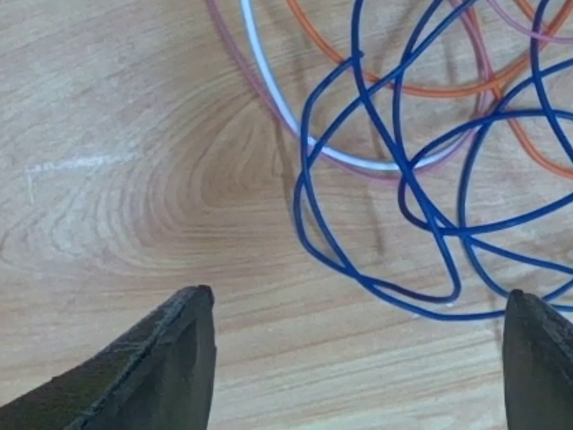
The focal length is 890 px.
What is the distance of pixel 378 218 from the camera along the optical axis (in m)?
0.247

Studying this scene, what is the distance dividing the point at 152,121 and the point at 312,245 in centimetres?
5.5

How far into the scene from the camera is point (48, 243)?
0.797ft

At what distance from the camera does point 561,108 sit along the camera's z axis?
242 mm

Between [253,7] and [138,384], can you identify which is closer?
[138,384]

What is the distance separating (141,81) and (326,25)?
0.050 metres

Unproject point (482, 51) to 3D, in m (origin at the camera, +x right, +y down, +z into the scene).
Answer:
(0.053, -0.044, 0.237)

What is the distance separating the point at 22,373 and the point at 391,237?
0.357 feet

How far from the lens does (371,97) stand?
0.229 m

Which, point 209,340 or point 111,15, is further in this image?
point 111,15

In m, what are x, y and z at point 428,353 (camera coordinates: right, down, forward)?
(0.042, 0.041, 0.259)

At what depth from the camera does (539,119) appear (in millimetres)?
244

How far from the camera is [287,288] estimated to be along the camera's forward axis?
0.251 metres

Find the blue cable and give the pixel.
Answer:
(544, 112)

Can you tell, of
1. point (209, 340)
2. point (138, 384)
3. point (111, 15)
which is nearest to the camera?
point (138, 384)

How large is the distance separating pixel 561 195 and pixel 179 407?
0.161 m

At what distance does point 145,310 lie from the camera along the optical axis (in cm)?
25.0

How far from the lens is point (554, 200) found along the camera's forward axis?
0.819 ft
